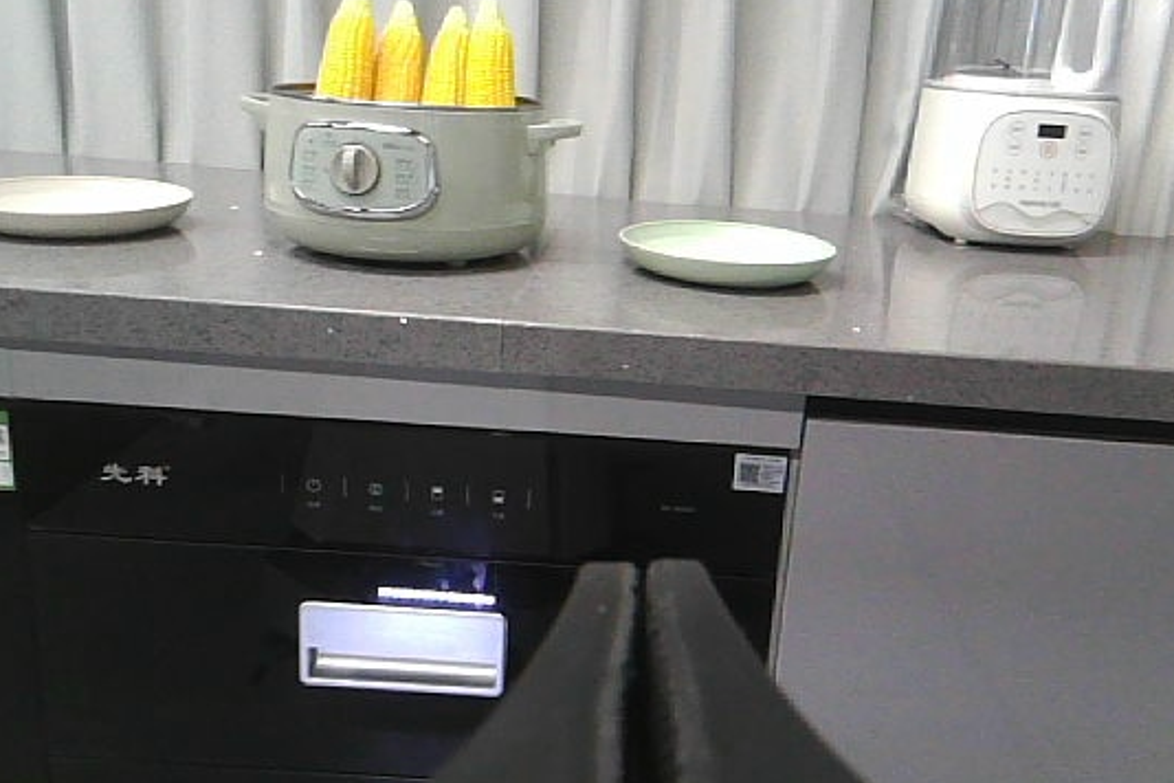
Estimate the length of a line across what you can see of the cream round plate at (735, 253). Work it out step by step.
True span ≈ 18.9 cm
Endpoints: (624, 248), (831, 258)
Span in the image = √((831 - 624)² + (258 - 248)²) = 207 px
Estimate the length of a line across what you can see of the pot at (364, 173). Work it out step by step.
True span ≈ 24.7 cm
Endpoints: (264, 166), (545, 186)
Span in the image = √((545 - 264)² + (186 - 166)²) = 282 px
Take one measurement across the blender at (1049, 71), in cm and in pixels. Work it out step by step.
True span ≈ 22.5 cm
Endpoints: (930, 57), (1118, 80)
Span in the image = √((1118 - 930)² + (80 - 57)²) = 189 px
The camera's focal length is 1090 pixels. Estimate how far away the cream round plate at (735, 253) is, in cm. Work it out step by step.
Distance from the camera = focal length × true span / span in the image = 1090 × 18.9 / 207 = 99.5 cm
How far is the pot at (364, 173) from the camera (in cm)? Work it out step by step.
Distance from the camera = focal length × true span / span in the image = 1090 × 24.7 / 282 = 95.5 cm
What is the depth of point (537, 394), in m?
0.843
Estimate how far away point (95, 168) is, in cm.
136.4
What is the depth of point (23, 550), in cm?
86.0
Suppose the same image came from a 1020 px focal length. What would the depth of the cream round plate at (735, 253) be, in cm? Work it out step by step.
Distance from the camera = focal length × true span / span in the image = 1020 × 18.9 / 207 = 93.1 cm
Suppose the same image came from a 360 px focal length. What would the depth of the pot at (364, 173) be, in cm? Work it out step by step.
Distance from the camera = focal length × true span / span in the image = 360 × 24.7 / 282 = 31.5 cm
